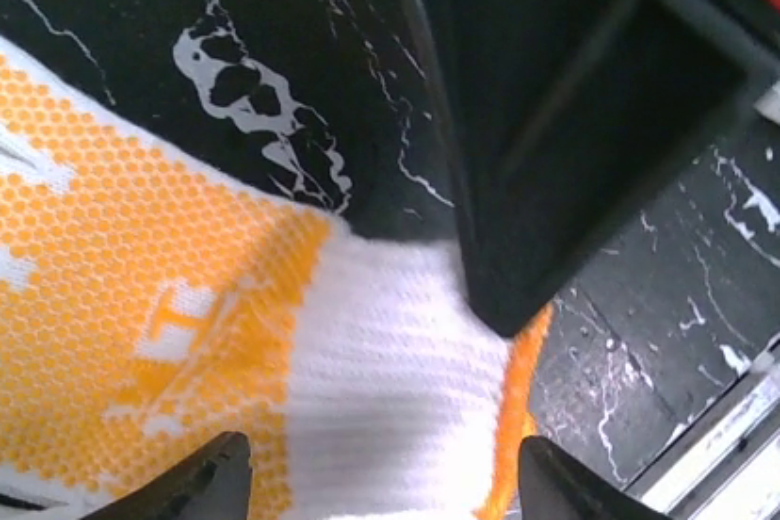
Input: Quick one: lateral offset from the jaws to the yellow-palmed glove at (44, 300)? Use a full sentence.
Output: The lateral offset of the yellow-palmed glove at (44, 300) from the gripper fingertips is 9.2 cm left.
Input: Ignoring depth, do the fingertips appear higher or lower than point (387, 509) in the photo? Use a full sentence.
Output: In the photo, the fingertips appear higher than point (387, 509).
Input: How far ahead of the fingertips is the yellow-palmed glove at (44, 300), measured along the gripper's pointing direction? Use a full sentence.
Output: The remaining forward travel before the fingers are even with the yellow-palmed glove at (44, 300) is 5.7 cm.
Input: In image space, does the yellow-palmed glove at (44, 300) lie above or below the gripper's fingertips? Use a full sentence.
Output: The yellow-palmed glove at (44, 300) appears above the gripper's fingertips in the photo.
